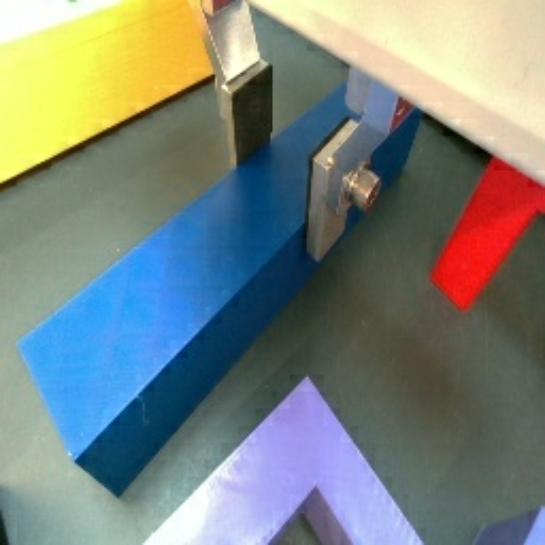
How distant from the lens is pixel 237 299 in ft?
0.372

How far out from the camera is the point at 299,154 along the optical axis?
0.478 feet

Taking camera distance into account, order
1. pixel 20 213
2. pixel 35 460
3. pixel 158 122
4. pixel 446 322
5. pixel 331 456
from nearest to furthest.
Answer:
1. pixel 331 456
2. pixel 35 460
3. pixel 446 322
4. pixel 20 213
5. pixel 158 122

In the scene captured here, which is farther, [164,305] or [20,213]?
[20,213]

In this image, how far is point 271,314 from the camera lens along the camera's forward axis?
148 millimetres

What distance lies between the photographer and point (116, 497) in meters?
0.116

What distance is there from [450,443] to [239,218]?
0.106 meters

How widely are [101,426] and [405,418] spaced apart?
111 millimetres

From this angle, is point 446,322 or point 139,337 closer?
point 139,337

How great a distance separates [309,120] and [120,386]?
0.119m

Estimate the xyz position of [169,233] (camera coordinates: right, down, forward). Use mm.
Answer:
(-36, -11, 123)

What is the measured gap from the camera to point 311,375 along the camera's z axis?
0.141m

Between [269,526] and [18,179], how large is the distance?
196 millimetres

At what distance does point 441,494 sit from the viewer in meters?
0.121

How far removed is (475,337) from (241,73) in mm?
136

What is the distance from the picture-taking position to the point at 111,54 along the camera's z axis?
0.615ft

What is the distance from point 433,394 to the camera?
5.48 inches

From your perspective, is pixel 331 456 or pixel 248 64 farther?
pixel 248 64

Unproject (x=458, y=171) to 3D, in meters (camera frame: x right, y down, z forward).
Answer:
(0.122, -0.048, 0.209)

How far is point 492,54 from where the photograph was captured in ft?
0.159

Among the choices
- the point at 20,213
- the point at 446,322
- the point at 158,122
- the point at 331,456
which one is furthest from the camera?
the point at 158,122

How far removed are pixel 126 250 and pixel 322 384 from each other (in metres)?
0.108

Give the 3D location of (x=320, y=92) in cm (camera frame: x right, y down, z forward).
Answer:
(4.0, -9.9, 24.3)
